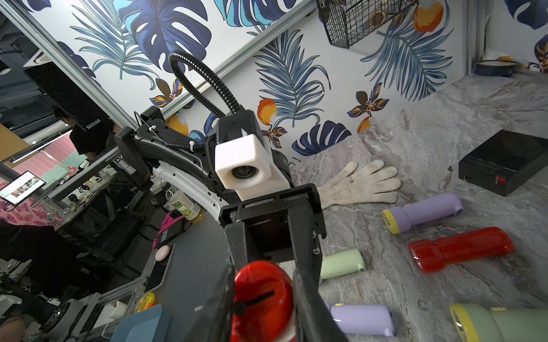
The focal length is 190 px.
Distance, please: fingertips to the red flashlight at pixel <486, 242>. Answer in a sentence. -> The separation between the fingertips and the red flashlight at pixel <486, 242> measures 382 millimetres.
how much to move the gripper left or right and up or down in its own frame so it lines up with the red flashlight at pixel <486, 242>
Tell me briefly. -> You'd move 326 millimetres to the right and 132 millimetres down.
